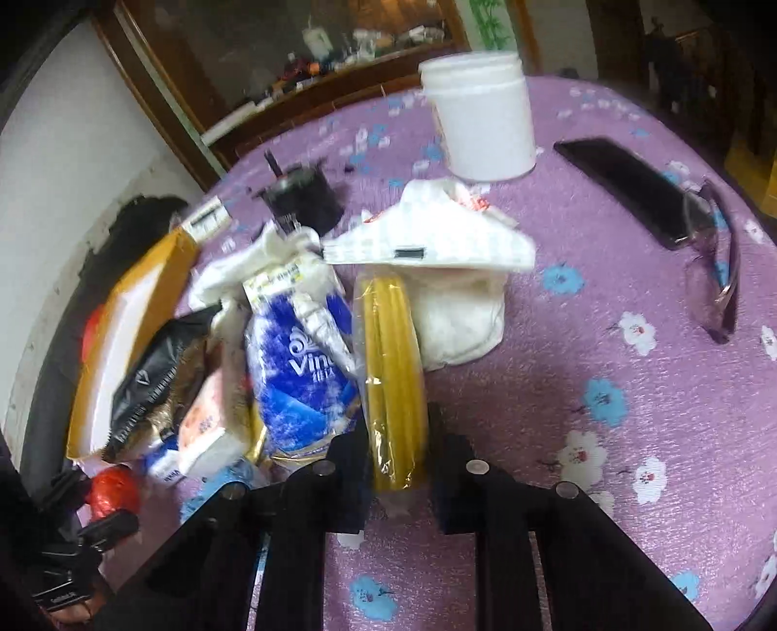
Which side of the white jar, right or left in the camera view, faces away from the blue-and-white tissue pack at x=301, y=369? right
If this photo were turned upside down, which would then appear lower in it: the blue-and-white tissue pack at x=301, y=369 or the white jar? the white jar
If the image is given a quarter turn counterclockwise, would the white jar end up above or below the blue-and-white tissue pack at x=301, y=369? above
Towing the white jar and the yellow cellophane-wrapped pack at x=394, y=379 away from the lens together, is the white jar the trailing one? no
